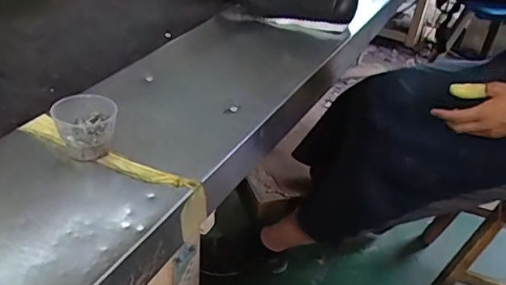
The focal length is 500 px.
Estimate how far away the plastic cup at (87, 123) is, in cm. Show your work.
Opposite edges: (48, 112), (117, 112)
True size ~ 7.2 cm
Apparent size = 117 - 48 = 69 px
Depth = focal length * true size / apparent size = 500 * 7.2 / 69 = 52.2 cm
